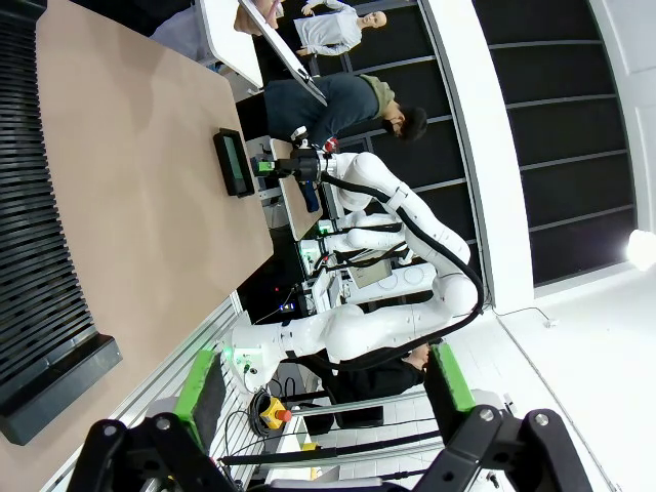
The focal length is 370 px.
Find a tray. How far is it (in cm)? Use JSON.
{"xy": [218, 144], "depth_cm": 89.7}
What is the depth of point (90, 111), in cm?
44.4
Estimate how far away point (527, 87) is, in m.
4.073
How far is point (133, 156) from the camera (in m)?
0.548
